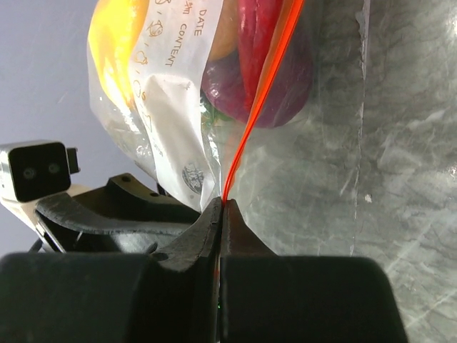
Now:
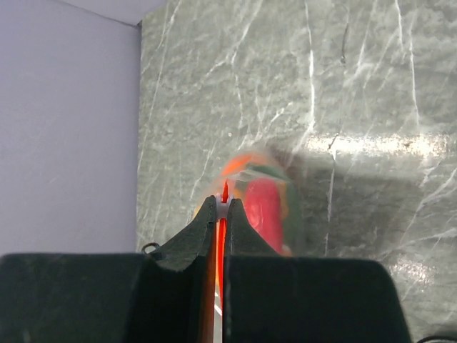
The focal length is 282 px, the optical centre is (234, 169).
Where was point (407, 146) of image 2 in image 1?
out of view
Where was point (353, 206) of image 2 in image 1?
[418, 25]
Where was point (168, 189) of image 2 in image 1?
hidden
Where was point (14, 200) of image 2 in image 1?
[30, 123]
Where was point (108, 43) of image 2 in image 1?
out of view
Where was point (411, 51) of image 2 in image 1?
out of view
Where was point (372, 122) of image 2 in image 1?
out of view
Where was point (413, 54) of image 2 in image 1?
out of view
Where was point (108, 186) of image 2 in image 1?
hidden
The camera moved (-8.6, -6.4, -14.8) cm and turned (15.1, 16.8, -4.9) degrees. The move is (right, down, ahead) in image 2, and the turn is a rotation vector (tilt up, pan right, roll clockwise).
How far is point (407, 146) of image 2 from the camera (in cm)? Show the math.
Same point in image 1: out of view, so can't triangulate
Depth: about 27.3 cm
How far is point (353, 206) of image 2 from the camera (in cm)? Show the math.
Same point in image 1: (418, 25)
Lens distortion: small
With the camera's turn undone = (418, 25) rotated by (-15.1, -16.8, 4.9) degrees = (313, 131)
Shift in y = 131 - 206 = -75 px
Pixels from centre = 131 - 169 = -38 px
Depth = (focal length * move down - pixels from centre * move ahead) / shift = (282 * (-6.4) - (-38) * (-14.8)) / (-75) = (-1804.8 - 562.4) / (-75) = -2367.2 / (-75) = 31.6 cm
